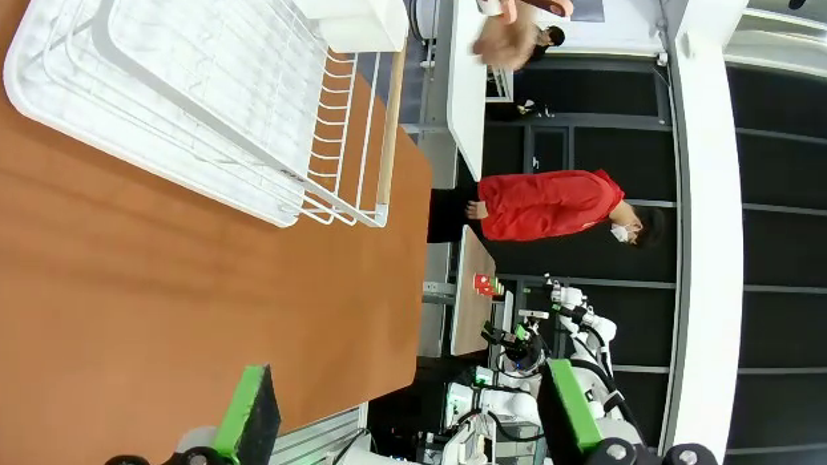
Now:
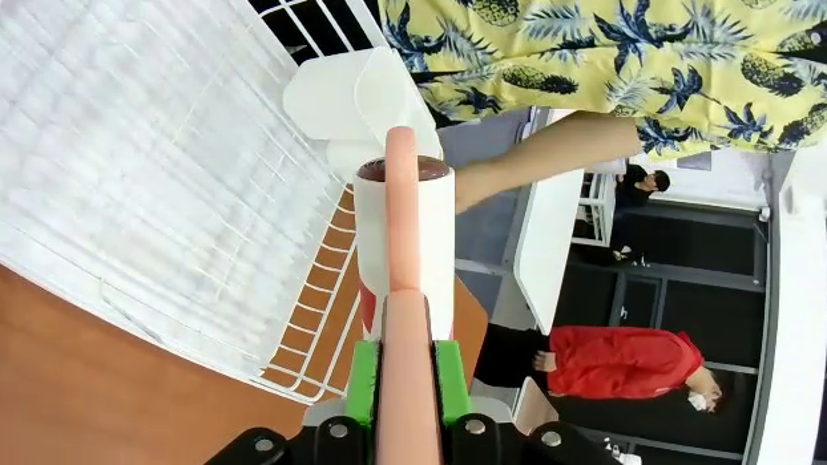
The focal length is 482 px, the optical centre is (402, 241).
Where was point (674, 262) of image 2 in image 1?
[578, 110]
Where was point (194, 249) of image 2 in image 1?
[237, 119]
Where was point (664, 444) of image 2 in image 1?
[596, 280]
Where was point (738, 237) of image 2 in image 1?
[639, 81]
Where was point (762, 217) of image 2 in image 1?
[660, 62]
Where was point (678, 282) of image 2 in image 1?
[585, 128]
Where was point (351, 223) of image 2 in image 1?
[333, 88]
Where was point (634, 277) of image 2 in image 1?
[541, 127]
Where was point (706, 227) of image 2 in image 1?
[606, 75]
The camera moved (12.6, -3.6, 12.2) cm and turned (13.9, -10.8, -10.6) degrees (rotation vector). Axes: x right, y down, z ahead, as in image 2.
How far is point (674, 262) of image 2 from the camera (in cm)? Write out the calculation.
Match in image 1: (578, 110)
Lens distortion: too large to triangulate
Depth ≈ 480.2 cm
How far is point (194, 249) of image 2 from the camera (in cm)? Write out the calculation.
Match in image 1: (237, 119)
Lens distortion: too large to triangulate
Depth ≈ 42.1 cm
